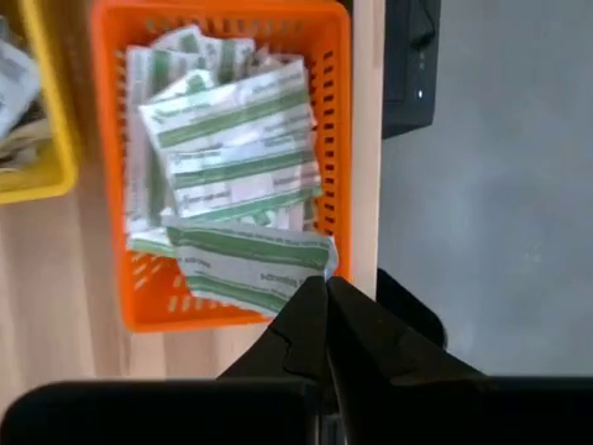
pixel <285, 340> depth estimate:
69 mm
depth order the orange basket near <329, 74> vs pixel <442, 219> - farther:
pixel <442, 219>
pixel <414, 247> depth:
1135 mm
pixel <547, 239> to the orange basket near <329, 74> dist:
1274 mm
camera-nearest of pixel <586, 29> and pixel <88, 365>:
pixel <88, 365>
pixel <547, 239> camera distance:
1222 mm
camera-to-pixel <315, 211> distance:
214 mm
